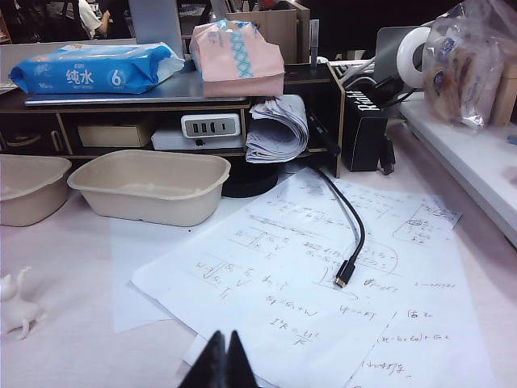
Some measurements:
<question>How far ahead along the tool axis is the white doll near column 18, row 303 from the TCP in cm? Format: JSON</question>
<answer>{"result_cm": 14.4}</answer>
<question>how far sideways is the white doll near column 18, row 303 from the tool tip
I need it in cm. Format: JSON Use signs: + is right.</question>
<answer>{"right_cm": -19.5}</answer>
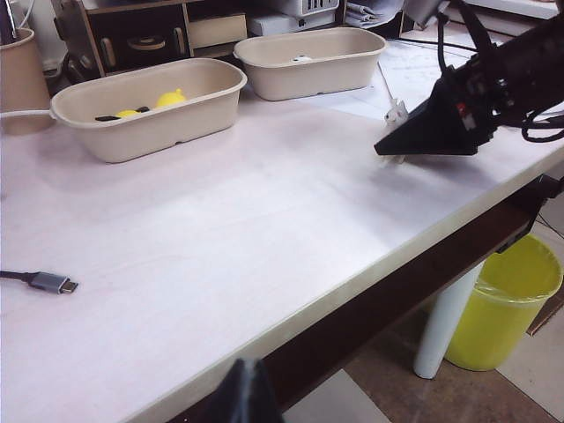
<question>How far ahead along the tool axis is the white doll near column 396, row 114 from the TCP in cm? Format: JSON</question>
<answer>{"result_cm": 28.0}</answer>
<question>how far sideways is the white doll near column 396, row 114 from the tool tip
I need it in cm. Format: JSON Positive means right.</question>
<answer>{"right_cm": 9.8}</answer>
